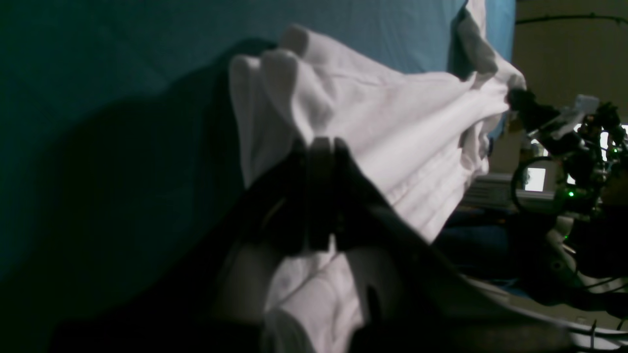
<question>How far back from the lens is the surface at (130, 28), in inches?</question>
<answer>Estimated at 3.3 inches.</answer>
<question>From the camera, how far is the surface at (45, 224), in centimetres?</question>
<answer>I'd estimate 7.4 centimetres.</answer>
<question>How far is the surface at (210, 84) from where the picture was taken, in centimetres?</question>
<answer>The depth is 10.7 centimetres.</answer>
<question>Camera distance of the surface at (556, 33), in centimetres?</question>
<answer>Estimated at 181.9 centimetres.</answer>
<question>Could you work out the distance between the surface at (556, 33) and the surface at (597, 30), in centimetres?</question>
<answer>Just about 22.4 centimetres.</answer>
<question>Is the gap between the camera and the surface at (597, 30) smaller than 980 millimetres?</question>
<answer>no</answer>
